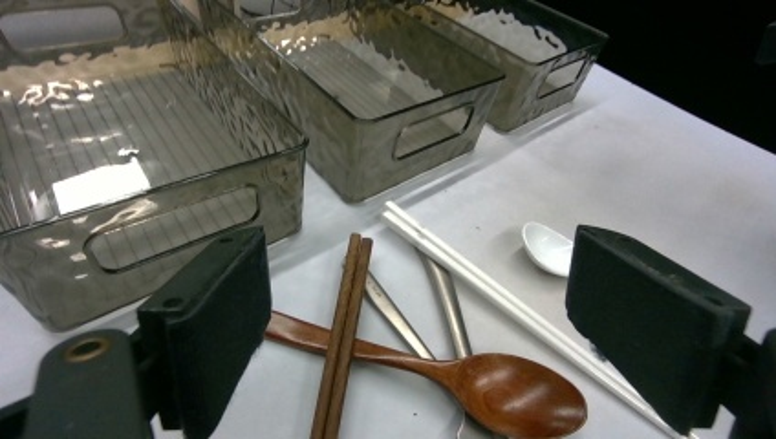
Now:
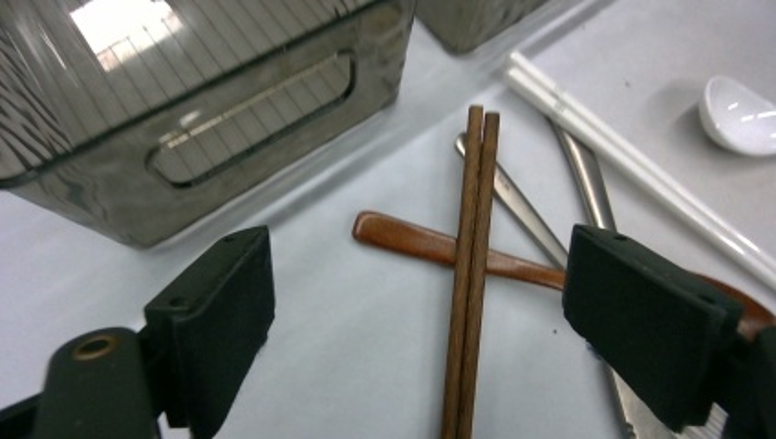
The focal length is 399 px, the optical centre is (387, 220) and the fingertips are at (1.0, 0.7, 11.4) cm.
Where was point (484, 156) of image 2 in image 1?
[357, 267]
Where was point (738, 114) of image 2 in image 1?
[548, 247]
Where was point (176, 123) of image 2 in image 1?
[115, 217]
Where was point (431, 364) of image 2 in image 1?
out of view
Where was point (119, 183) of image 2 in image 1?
[57, 260]
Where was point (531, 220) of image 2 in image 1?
[398, 321]
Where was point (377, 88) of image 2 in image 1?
[283, 218]
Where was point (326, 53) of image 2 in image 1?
[239, 185]
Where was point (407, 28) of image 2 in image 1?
[300, 174]
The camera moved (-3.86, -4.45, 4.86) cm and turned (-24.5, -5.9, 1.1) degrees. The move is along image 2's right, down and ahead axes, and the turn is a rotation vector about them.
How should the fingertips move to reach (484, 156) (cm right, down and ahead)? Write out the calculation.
Same point in image 1: (357, 267)
Lens distortion: small
Corrected for the turn = (357, 267) rotated by (24.5, 5.9, -1.1) degrees = (398, 92)
Disparity in x = 398 − 484 = -86 px
Pixels from centre = 398 − 387 = 11 px
Depth = (focal length × move right − pixels from centre × move ahead) ÷ disparity = (399 × (-3.86) − 11 × 4.86) ÷ (-86) = (-1540.14 − 53.46) ÷ (-86) = -1593.6 ÷ (-86) = 18.5 cm
Right of the camera = (x − centre x) × depth ÷ focal length = (484 − 387) × 18.5 ÷ 399 = 4.5 cm
Down from the camera = (y − centre y) × depth ÷ focal length = (156 − 220) × 18.5 ÷ 399 = -3.0 cm
From the fingertips = (right, down, depth) − fingertips = (4.5, -3.0, 18.5) − (1.0, 0.7, 11.4) = (3.5, -3.7, 7.1) cm
If I closed now, would that point be between the fingertips? no
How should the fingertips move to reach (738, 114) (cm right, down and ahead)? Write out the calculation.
Same point in image 1: (548, 247)
Lens distortion: small
Corrected for the turn = (548, 247) rotated by (24.5, 5.9, -1.1) degrees = (611, 62)
Disparity in x = 611 − 738 = -127 px
Pixels from centre = 611 − 387 = 224 px
Depth = (focal length × move right − pixels from centre × move ahead) ÷ disparity = (399 × (-3.86) − 224 × 4.86) ÷ (-127) = (-1540.14 − 1088.64) ÷ (-127) = -2628.78 ÷ (-127) = 20.7 cm
Right of the camera ≈ 18.4 cm
Down from the camera ≈ -5.6 cm
From the fingertips = (right, down, depth) − fingertips = (18.4, -5.6, 20.7) − (1.0, 0.7, 11.4) = (17.4, -6.3, 9.3) cm
If I closed now, would that point be between the fingertips? no
